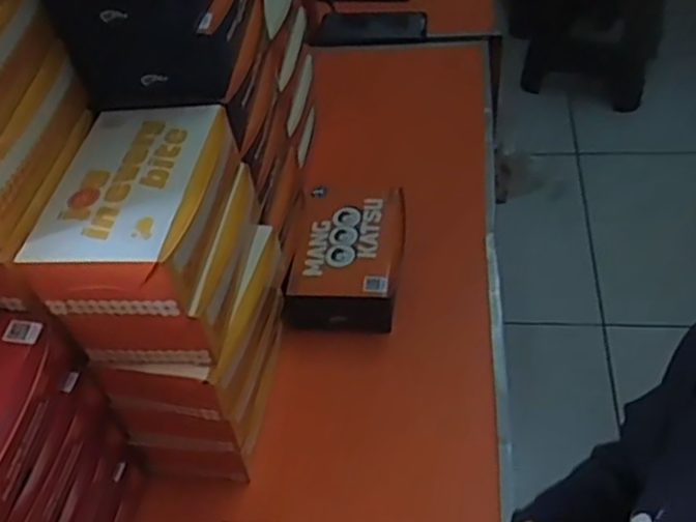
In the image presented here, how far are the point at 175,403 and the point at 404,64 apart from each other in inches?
30.83

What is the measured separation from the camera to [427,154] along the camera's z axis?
55.06 inches

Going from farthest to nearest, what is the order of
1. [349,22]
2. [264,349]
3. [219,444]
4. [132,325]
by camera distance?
[349,22] > [264,349] > [219,444] > [132,325]

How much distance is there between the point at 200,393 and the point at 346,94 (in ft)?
2.573

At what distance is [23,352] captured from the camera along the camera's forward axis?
21.38 inches

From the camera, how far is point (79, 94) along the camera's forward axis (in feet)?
2.023

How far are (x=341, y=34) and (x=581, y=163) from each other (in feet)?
4.009

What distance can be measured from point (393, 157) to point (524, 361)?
2.076ft

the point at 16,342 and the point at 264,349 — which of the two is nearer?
the point at 16,342

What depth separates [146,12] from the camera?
0.555 m

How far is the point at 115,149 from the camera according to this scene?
23.12 inches

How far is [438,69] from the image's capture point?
4.092 feet

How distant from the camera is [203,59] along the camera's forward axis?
1.968 feet

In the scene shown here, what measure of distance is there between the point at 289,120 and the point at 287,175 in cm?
6.4

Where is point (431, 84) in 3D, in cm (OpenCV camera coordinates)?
(14.2, -30.2, 127.2)

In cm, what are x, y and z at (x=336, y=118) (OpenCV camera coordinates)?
(-2.1, -25.0, 130.7)

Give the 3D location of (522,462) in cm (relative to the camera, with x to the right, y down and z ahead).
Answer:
(40.7, 47.0, 173.6)

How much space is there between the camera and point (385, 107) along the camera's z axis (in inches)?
51.15

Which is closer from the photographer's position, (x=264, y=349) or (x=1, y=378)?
(x=1, y=378)

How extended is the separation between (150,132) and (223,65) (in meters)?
0.082

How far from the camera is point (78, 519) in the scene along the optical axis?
59.7cm

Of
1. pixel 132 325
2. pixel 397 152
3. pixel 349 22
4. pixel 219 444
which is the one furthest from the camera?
pixel 397 152

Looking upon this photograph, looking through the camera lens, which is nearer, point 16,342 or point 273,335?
point 16,342
